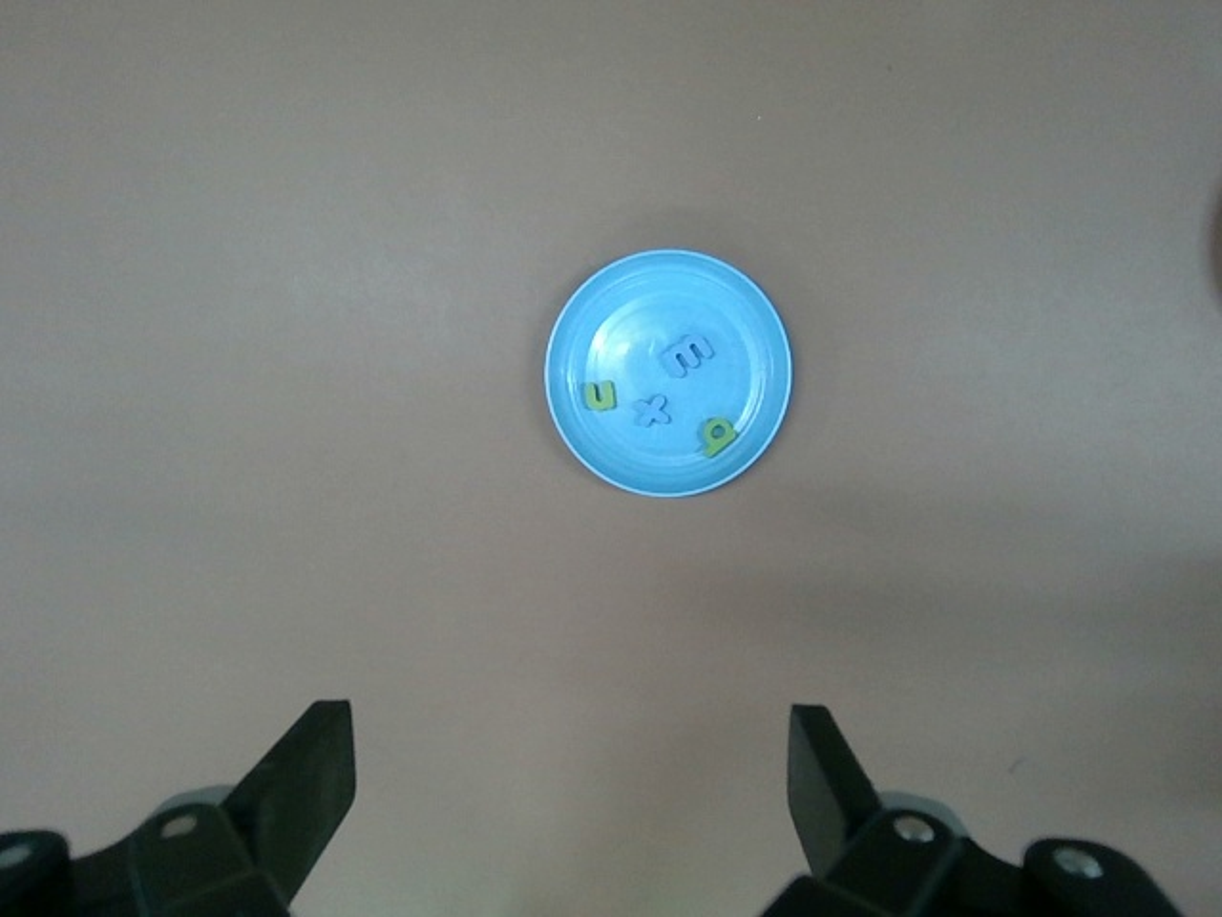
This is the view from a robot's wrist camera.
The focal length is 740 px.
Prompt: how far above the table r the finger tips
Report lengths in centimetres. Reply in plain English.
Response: The drop is 47.6cm.

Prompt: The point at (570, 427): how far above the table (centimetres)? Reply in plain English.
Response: It's 1.7cm up.

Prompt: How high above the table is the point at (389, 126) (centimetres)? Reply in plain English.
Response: Its height is 0.0cm.

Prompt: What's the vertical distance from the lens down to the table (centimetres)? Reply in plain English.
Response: The camera is at 63.1cm.

